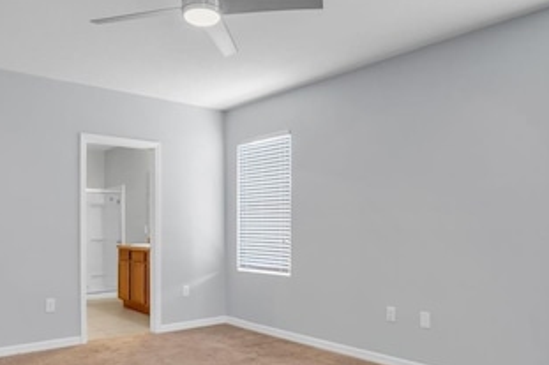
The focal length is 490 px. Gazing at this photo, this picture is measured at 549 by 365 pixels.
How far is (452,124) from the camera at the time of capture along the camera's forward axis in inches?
151

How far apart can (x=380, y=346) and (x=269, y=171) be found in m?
2.23

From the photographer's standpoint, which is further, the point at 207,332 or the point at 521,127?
the point at 207,332

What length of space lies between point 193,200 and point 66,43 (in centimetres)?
234

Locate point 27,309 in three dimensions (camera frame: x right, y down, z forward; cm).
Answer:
(-230, 119, 439)

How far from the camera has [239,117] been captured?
5.86 metres

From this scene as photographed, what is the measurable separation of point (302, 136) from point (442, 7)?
1964mm

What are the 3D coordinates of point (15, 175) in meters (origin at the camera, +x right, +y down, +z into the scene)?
(-2.38, -0.05, 4.46)

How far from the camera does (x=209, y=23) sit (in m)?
2.77

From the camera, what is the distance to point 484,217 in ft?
11.7

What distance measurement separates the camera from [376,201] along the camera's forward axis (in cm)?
429

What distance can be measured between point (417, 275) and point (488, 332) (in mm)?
672

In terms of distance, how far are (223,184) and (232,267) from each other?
101 cm

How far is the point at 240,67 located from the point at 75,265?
8.08 ft

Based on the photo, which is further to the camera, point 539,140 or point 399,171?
point 399,171

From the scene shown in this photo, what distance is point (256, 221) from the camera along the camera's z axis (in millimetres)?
5566

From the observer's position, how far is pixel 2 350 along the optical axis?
4.20 metres

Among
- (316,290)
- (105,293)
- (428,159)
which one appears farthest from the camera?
(105,293)

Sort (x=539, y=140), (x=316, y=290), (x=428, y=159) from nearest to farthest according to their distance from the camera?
(x=539, y=140), (x=428, y=159), (x=316, y=290)

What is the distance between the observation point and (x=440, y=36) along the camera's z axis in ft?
12.7

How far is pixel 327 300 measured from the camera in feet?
15.2

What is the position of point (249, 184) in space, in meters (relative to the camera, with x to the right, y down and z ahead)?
(-0.29, 0.04, 5.70)

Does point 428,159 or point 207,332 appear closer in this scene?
point 428,159
